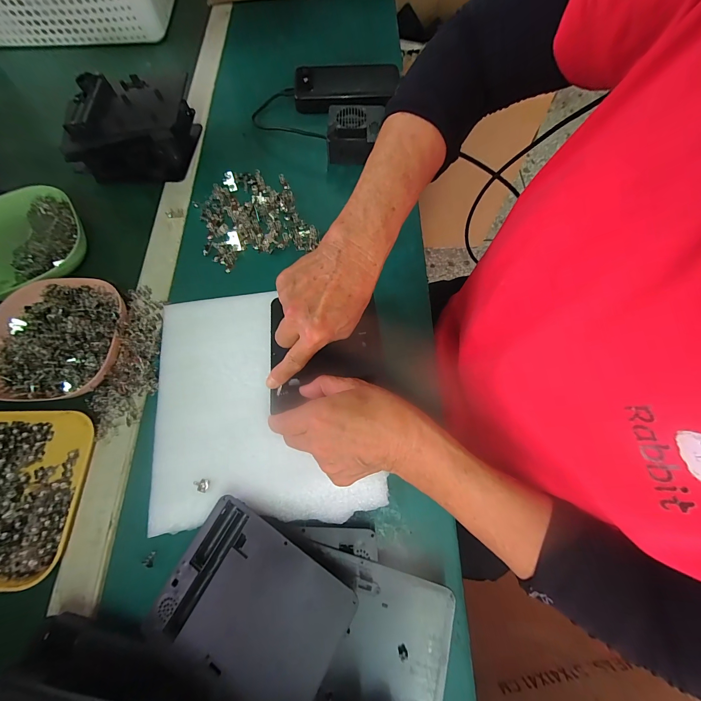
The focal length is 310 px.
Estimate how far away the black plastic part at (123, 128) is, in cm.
41.3
